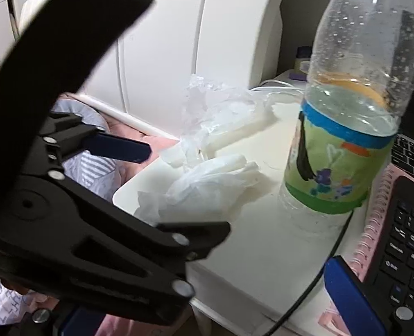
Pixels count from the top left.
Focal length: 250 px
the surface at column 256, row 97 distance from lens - 358 mm
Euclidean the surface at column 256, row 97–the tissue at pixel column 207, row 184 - 211 mm
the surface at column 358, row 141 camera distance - 116 mm
